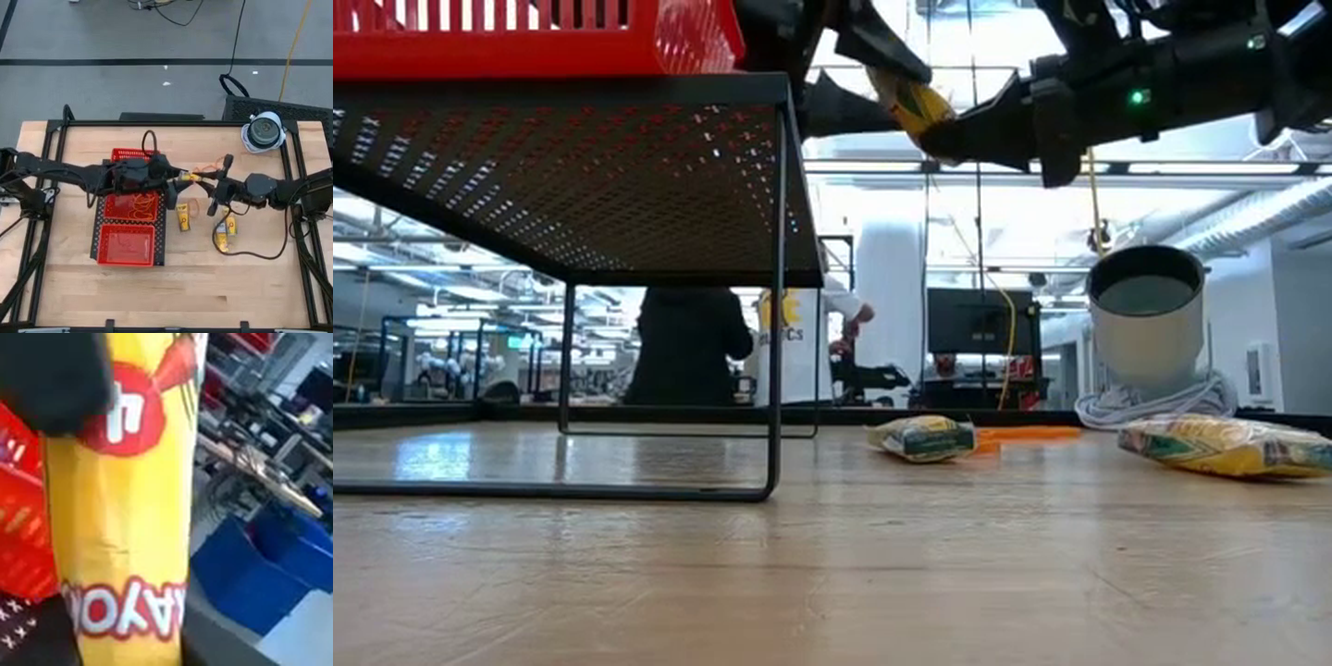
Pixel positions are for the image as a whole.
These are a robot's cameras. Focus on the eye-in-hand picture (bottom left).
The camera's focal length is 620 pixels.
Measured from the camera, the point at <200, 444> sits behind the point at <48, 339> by 2.642 m.
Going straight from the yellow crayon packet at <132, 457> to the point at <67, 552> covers 0.017 m.
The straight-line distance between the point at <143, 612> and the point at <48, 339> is 0.041 m.
